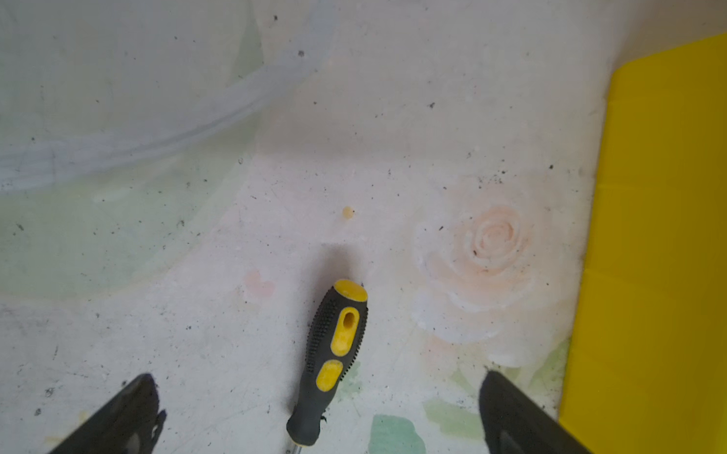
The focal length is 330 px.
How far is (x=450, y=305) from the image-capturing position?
0.657ft

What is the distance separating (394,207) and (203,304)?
0.369 ft

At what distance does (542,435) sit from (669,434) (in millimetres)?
144

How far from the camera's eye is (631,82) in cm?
19.1

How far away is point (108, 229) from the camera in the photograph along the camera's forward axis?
14.8 centimetres

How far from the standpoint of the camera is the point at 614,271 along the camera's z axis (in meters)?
0.199

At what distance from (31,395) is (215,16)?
20.1 cm

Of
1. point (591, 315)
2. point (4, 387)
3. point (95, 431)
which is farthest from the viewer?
point (591, 315)

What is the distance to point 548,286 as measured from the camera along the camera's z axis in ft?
0.704

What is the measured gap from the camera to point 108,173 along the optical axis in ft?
0.472

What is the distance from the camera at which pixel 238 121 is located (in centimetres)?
15.5

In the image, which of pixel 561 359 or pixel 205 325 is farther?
pixel 561 359

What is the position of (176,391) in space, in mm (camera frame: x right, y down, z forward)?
(-101, 82, 169)

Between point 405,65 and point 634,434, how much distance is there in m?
0.209

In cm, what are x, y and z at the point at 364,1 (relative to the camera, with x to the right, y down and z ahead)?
(0.0, -10.7, 16.2)

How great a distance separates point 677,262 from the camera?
171mm

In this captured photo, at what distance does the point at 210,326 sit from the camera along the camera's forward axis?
16.8cm

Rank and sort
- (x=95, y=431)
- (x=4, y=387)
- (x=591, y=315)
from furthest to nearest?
(x=591, y=315) → (x=4, y=387) → (x=95, y=431)

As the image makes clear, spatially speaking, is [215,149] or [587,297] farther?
[587,297]

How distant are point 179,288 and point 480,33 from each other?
202 mm

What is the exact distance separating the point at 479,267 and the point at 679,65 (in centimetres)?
12.6

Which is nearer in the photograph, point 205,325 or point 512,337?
point 205,325

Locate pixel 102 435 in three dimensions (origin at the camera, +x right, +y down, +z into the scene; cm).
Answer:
(-5.7, 4.2, 6.7)
